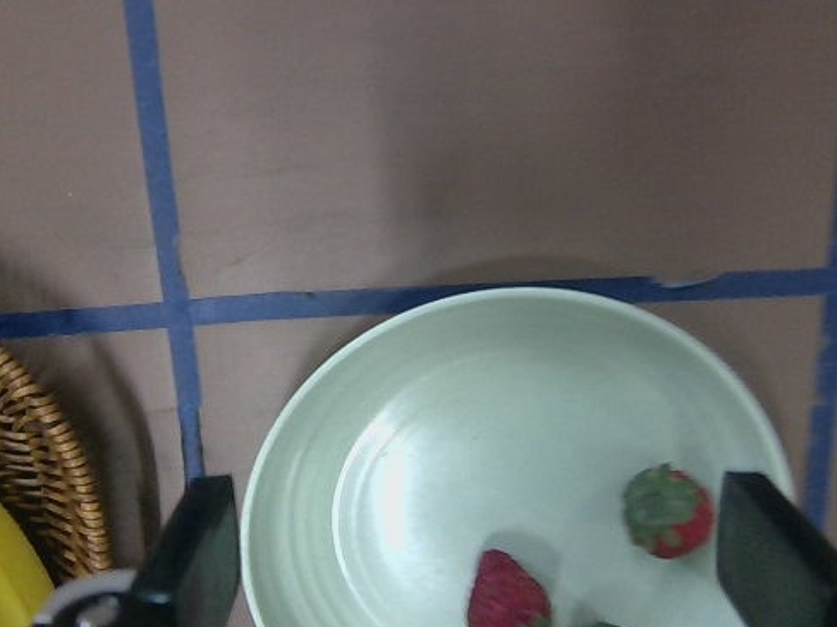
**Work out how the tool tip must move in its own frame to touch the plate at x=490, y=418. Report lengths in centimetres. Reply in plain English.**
It's 1.4 centimetres right, 3.9 centimetres down and 15.4 centimetres forward in the gripper's frame.

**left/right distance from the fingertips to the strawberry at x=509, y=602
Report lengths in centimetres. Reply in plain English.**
Probably 2.1 centimetres right.

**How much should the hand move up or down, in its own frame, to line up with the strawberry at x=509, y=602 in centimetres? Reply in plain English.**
Go 10.9 centimetres down.

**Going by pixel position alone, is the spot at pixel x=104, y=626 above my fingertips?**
No.

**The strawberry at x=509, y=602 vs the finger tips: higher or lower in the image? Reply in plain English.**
The strawberry at x=509, y=602 is lower in the image.

